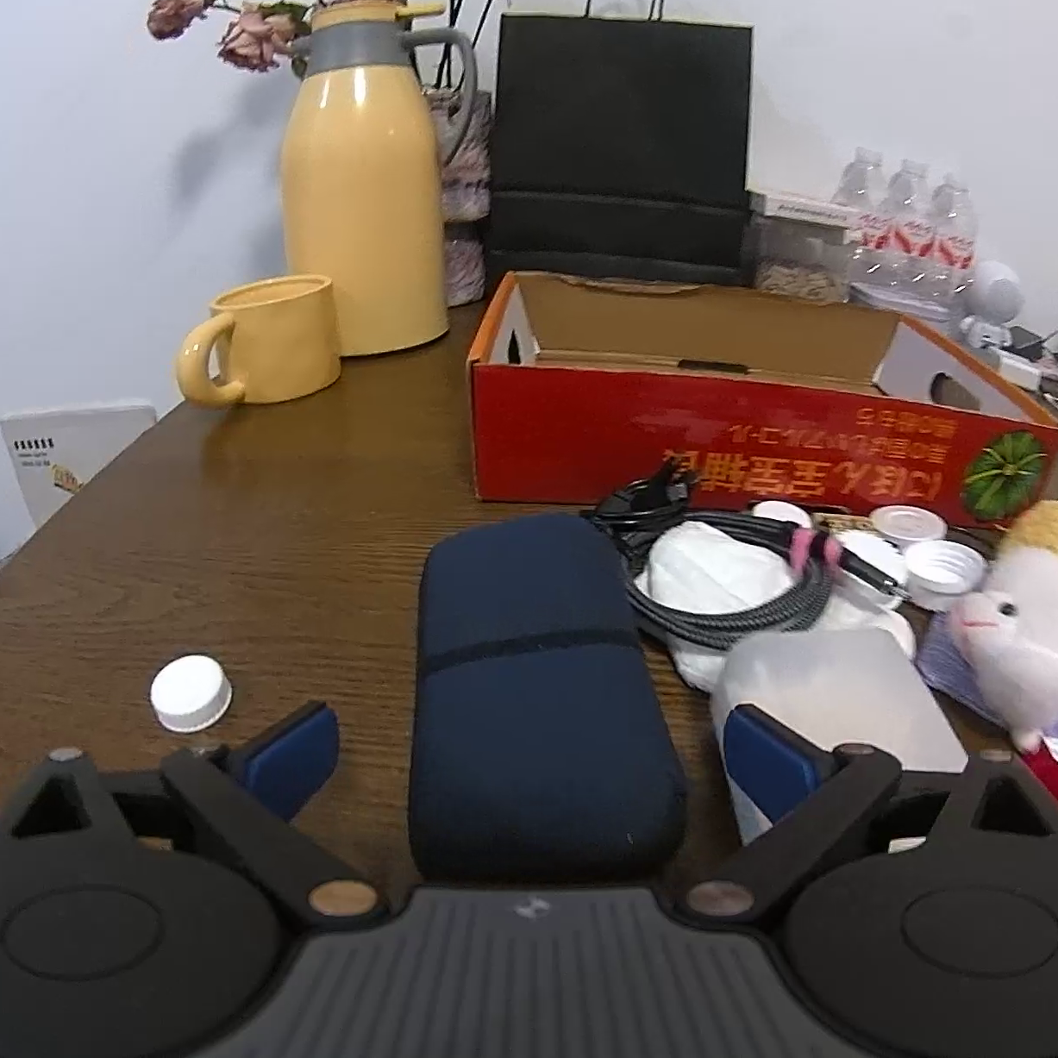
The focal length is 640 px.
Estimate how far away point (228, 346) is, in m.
0.405
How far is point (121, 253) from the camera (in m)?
0.724
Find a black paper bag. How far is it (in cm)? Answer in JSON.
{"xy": [620, 136], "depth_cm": 52.5}
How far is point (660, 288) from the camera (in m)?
0.455
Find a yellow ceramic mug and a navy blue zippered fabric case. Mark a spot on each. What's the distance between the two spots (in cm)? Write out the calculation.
Yellow ceramic mug: pixel (275, 352), depth ≈ 41.1 cm
Navy blue zippered fabric case: pixel (542, 697), depth ≈ 17.5 cm
Difference in the image plane ≈ 26.2 cm
Depth difference = 41.1 − 17.5 = 23.6 cm
Total distance = √(difference in the image plane² + depth difference²) = √(26.2² + 23.6²) = 35.3 cm
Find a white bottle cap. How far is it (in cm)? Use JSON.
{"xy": [190, 694], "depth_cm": 19.5}
